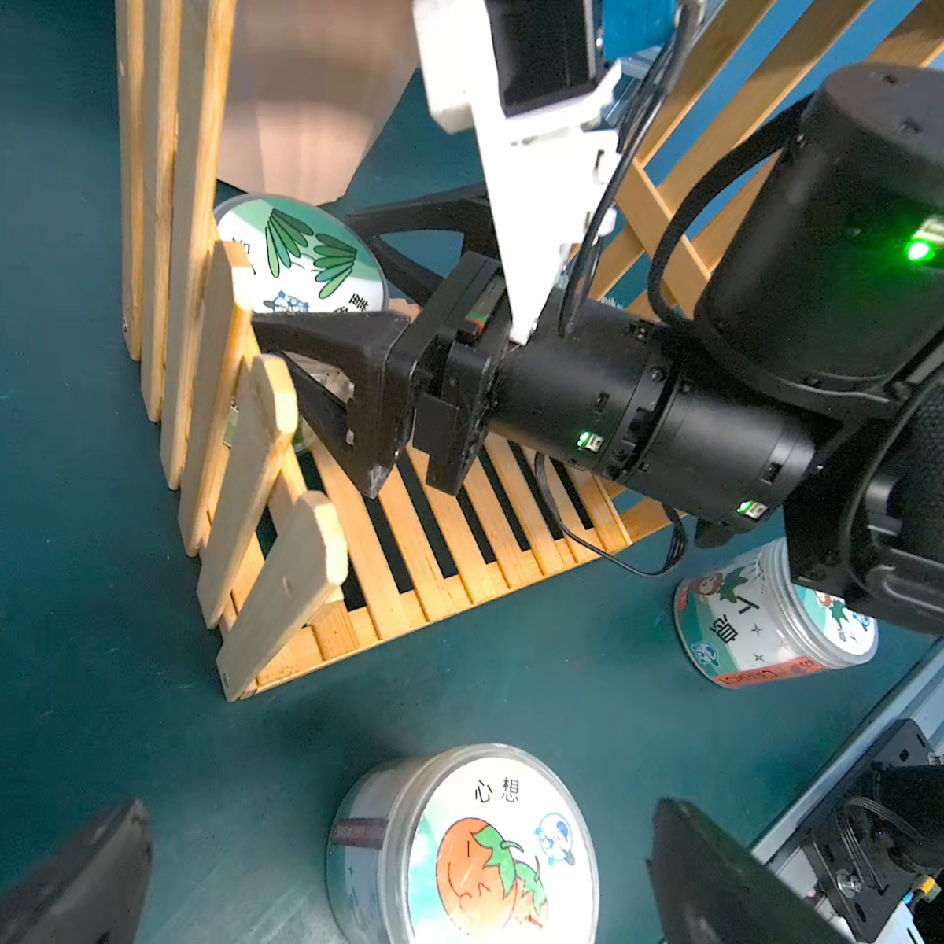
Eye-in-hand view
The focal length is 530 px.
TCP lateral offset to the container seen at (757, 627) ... Right: 8.8 in.
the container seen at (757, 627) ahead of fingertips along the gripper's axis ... 7.9 in.
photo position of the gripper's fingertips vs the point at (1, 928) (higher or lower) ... Higher.
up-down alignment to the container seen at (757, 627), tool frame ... Down: 4.7 in.
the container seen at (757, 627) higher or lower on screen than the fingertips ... Higher.
